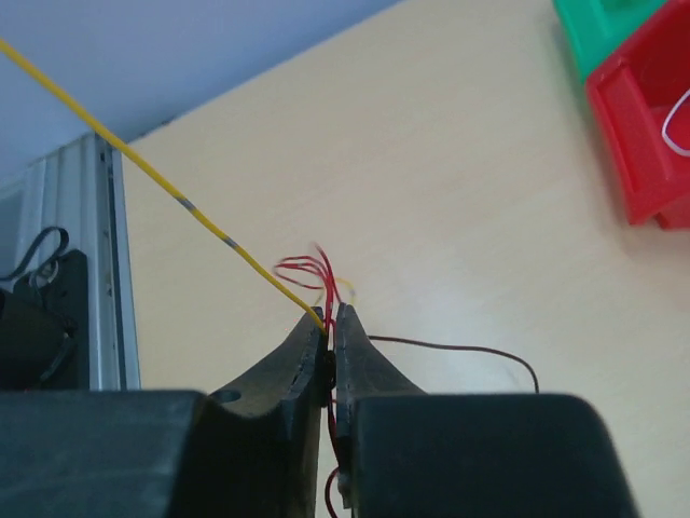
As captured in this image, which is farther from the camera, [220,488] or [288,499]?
[288,499]

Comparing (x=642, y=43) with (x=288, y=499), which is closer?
(x=288, y=499)

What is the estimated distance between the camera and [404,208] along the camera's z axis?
309mm

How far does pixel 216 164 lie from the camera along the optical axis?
39.3cm

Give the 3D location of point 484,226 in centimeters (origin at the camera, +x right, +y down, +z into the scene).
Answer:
(9.2, -2.4, 28.4)

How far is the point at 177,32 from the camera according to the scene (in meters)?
0.46

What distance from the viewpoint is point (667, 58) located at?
26.0cm

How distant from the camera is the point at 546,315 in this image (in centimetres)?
24.4

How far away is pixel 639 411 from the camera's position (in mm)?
208

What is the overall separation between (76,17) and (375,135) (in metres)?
0.32

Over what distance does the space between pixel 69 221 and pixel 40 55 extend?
17.7 cm

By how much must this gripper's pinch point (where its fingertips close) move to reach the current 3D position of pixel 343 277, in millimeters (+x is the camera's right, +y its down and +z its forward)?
(3, -9, 145)

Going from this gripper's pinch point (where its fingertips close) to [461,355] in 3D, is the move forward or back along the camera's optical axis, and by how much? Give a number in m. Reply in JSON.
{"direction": "forward", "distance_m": 0.097}

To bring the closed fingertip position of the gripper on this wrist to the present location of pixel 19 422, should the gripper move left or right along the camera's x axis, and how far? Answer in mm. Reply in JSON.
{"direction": "left", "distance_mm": 20}

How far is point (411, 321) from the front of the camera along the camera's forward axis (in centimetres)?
26.5

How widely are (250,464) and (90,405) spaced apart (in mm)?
25

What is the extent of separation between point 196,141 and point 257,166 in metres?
0.09

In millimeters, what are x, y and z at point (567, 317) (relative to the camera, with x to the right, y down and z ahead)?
(125, 31, 240)

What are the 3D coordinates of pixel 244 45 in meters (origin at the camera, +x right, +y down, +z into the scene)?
(-0.119, -0.250, 0.488)

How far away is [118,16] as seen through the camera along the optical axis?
0.42m

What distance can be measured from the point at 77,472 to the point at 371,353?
0.07m

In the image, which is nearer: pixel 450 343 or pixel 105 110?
pixel 450 343

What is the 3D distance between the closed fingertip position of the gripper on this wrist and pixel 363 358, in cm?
5.4

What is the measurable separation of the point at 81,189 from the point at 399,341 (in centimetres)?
36.7

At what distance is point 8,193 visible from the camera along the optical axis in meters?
0.46

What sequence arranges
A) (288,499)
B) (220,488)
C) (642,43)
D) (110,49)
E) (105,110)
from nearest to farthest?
(220,488), (288,499), (642,43), (110,49), (105,110)

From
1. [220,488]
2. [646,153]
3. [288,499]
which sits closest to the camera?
[220,488]
